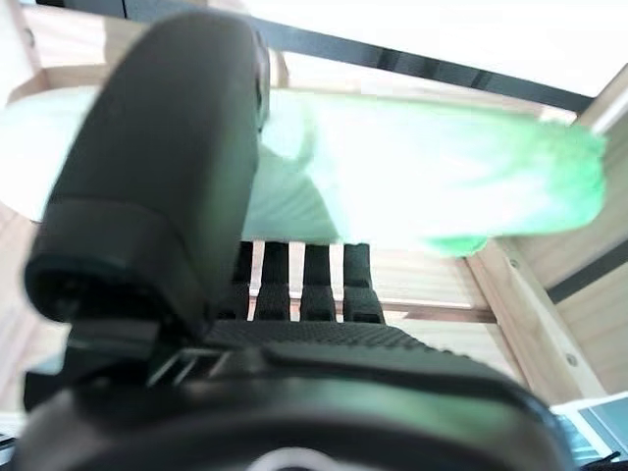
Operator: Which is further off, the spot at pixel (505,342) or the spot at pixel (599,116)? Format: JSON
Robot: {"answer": "spot at pixel (505,342)"}
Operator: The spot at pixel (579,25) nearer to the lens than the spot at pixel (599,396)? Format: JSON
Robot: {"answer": true}
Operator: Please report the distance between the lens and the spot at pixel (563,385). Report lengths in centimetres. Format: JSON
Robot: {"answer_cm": 18.0}
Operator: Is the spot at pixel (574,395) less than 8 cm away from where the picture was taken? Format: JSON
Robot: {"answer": false}
